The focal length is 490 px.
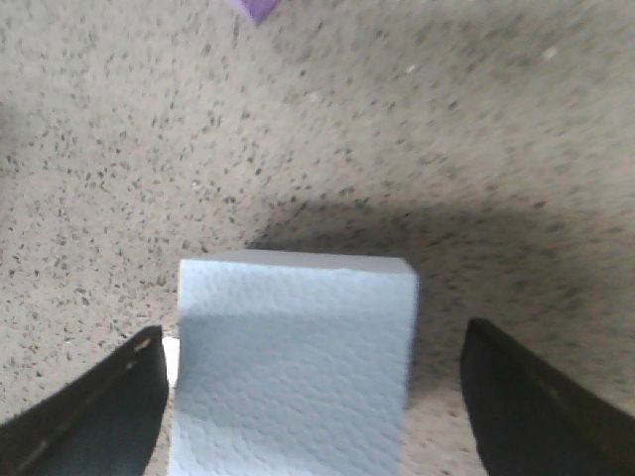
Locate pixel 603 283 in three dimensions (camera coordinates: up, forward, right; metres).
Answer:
(-0.019, 0.169, 0.099)

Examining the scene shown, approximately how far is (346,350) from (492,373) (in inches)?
1.38

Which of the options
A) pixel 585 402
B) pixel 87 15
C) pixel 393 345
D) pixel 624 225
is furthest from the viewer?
pixel 87 15

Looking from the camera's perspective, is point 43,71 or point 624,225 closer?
point 624,225

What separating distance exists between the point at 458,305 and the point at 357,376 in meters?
0.071

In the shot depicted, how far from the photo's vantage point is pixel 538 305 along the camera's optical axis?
172 millimetres

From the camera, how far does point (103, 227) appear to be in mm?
190

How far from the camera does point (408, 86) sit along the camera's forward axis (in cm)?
17.6

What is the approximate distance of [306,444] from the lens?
0.389 ft

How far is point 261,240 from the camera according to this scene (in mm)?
183

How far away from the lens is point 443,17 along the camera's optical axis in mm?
174

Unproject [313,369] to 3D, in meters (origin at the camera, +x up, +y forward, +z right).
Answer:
(-0.035, 0.118, 0.000)

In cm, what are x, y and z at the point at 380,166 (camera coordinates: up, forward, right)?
(2.2, 17.8, 2.4)

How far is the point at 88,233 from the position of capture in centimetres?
19.0

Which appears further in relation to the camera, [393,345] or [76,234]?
[76,234]

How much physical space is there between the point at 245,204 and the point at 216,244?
1.9 centimetres

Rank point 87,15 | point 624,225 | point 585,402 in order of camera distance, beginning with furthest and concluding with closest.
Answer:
point 87,15
point 624,225
point 585,402

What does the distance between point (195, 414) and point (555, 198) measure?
135 millimetres

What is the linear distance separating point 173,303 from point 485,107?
135 millimetres

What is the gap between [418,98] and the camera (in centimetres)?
17.6

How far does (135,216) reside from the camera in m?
0.188

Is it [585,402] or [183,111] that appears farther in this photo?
[183,111]

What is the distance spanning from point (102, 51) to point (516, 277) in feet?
0.574
